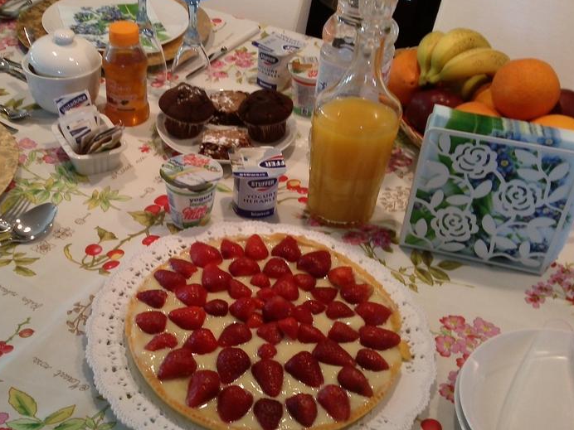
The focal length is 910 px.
**Question:** From the camera's viewpoint, is the strawberry tart closer in than the gold charger plate @ (40, 31)?
A) No
B) Yes
**Answer:** B)

**Question:** what is distance between the strawberry tart @ (265, 337) and the glass carafe with stopper @ (357, 118)
A) 104.0 centimetres
B) 29.3 centimetres
C) 55.2 centimetres
**Answer:** B)

**Question:** Could you estimate how far the glass carafe with stopper is from the camera?
A) 101.0 centimetres
B) 208.3 centimetres
**Answer:** A)

**Question:** How far off is the spot at (557, 343) from whoever took this picture?
A) 40.0 centimetres
B) 87.5 centimetres
**Answer:** B)

**Question:** Give me the direct distance from the gold charger plate @ (40, 31) to the spot at (322, 404).
A) 169.7 centimetres
B) 41.0 centimetres
C) 345.5 centimetres
D) 83.4 centimetres
**Answer:** D)

